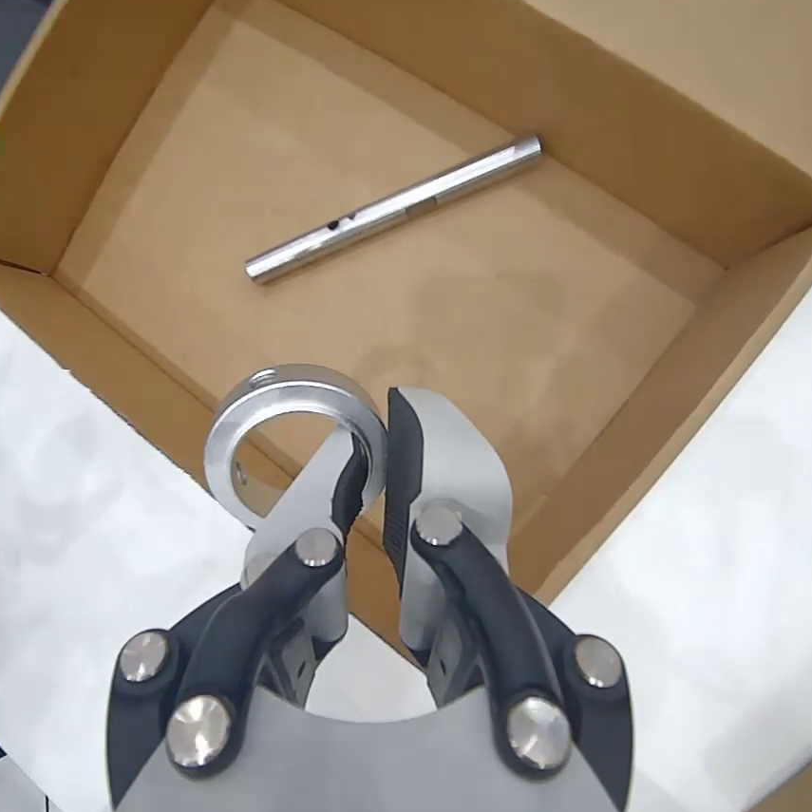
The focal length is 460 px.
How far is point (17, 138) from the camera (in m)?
0.203
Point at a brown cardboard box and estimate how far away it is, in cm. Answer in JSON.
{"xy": [242, 69], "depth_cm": 24.9}
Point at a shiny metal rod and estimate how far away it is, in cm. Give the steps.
Pixel: (420, 198)
Opposite edges: (248, 273), (540, 145)
Apparent span = √((540 − 248)² + (273 − 145)²) = 319 px
True span ≈ 15.6 cm
Distance from the camera = focal length × true span ÷ apparent span = 460 × 15.6 ÷ 319 = 22.5 cm
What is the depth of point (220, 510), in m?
0.259
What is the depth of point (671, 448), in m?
0.152
